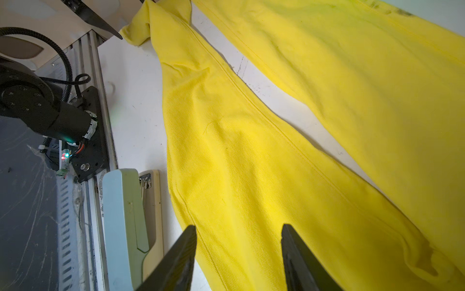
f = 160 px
### How far does the camera sit from the cloth @ column 251, row 179?
212 mm, roughly.

### Left or right: which way must the jaws travel to line up with the cloth @ column 251, row 179?
Right, judging by the image.

